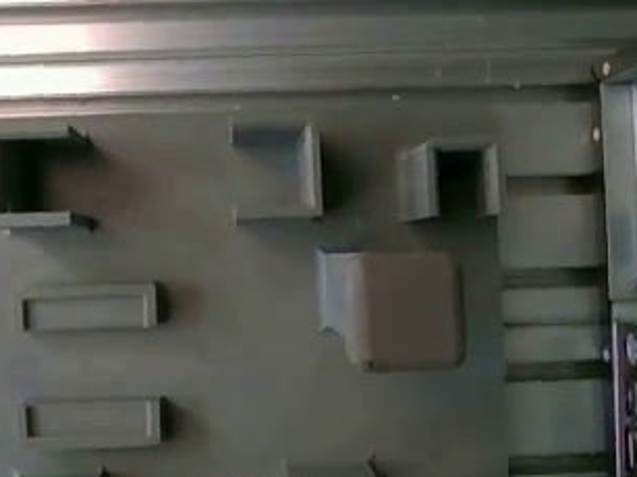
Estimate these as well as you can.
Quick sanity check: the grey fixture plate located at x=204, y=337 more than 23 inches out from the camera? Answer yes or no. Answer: No.
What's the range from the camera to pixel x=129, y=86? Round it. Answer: About 14 inches.
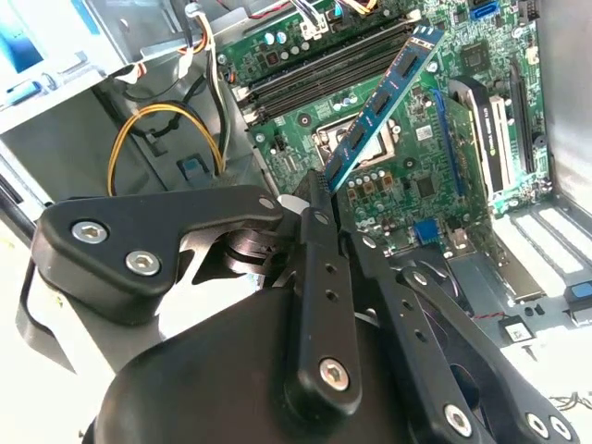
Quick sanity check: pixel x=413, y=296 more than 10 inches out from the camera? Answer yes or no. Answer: No.
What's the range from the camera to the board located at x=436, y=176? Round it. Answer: About 14 inches.
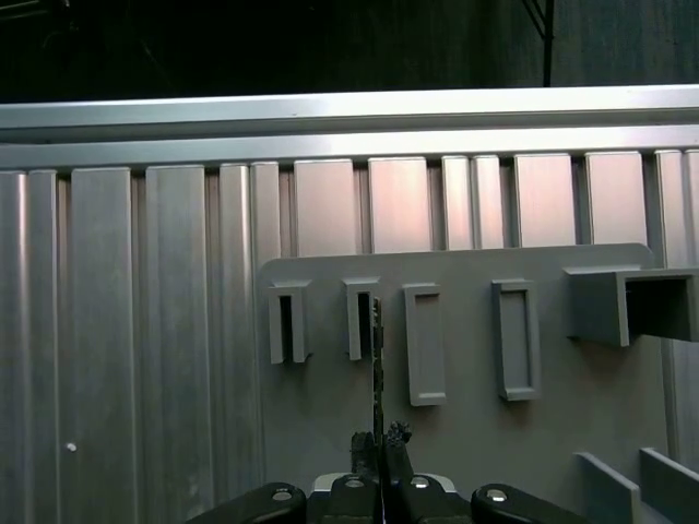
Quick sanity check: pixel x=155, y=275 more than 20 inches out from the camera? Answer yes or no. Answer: No.
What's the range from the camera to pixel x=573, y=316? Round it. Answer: About 9 inches.
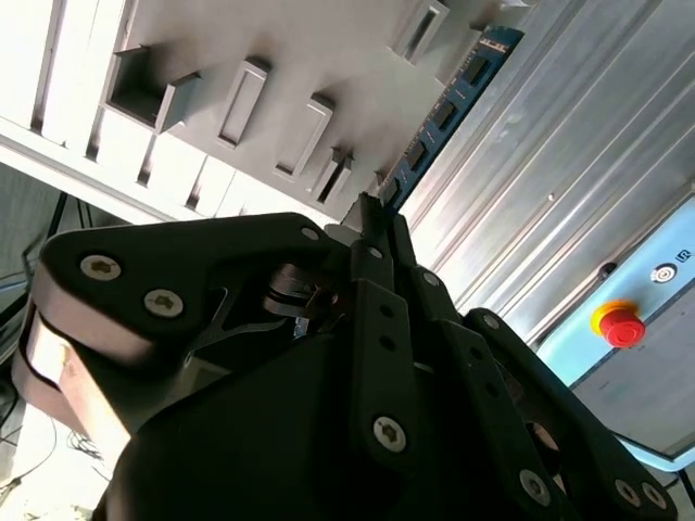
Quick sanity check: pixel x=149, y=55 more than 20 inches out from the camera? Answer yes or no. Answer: No.
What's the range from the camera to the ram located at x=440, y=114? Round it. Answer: About 6 inches.
